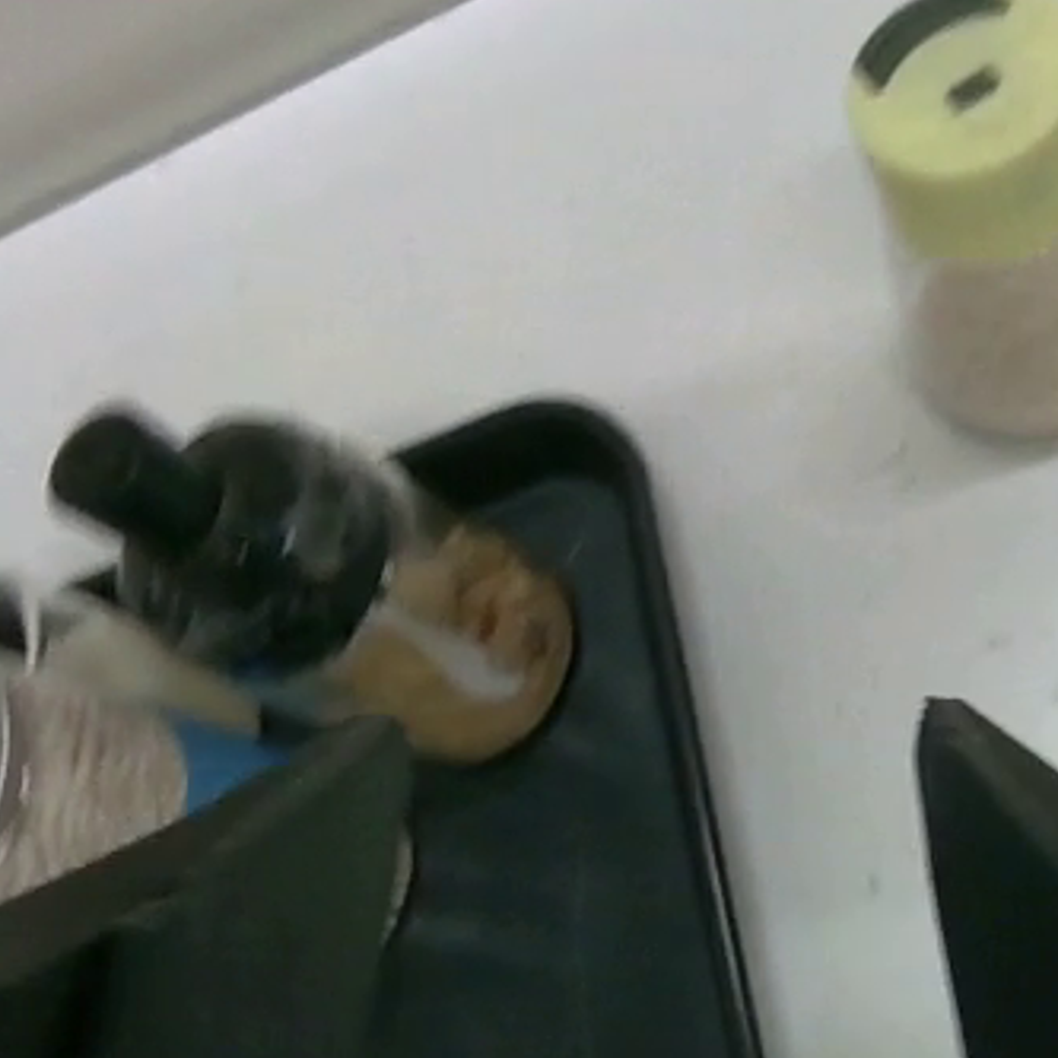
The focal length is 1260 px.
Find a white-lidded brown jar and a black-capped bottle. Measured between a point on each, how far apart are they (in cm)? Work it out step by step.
White-lidded brown jar: at (1024, 268), depth ≈ 25.9 cm
Black-capped bottle: at (290, 560), depth ≈ 26.0 cm
Offset across the image ≈ 16.4 cm
Depth offset = 26.0 − 25.9 = 0.1 cm
Total distance = √(offset across the image² + depth offset²) = √(16.4² + 0.1²) = 16.4 cm
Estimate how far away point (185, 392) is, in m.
0.449
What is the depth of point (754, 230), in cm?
37.9
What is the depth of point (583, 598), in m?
0.358
